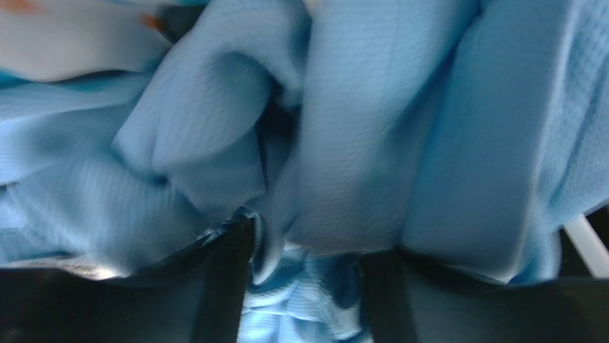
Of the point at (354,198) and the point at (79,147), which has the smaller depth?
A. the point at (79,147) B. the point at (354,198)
B
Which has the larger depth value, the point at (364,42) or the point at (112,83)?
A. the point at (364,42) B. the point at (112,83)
B
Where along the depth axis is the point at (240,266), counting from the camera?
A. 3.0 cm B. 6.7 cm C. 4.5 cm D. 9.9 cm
D
